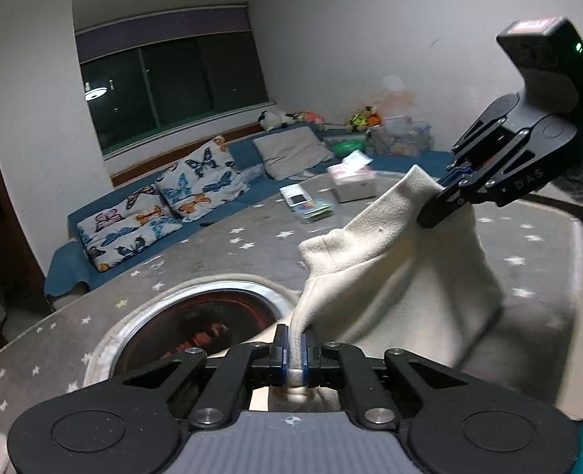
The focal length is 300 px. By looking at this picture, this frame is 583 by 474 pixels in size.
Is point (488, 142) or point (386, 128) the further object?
point (386, 128)

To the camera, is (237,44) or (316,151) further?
(237,44)

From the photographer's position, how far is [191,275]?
0.467 m

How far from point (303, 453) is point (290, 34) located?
3366mm

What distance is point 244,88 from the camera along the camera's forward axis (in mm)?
3098

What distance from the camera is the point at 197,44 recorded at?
258.7 centimetres

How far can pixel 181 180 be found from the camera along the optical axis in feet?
6.353

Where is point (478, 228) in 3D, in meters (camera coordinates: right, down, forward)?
(0.296, -0.019, 0.397)

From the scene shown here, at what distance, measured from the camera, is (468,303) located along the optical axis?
0.228 m

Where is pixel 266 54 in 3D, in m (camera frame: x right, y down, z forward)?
(-0.295, -2.169, 2.969)

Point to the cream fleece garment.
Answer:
[391,266]

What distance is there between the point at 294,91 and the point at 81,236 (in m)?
2.551

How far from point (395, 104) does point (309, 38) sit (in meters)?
1.148

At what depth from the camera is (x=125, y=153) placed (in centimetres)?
220.2

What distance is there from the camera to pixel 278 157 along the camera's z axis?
2400mm

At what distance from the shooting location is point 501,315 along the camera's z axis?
23.7 cm

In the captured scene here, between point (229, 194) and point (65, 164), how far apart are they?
1267 millimetres

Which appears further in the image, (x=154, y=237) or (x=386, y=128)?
(x=386, y=128)
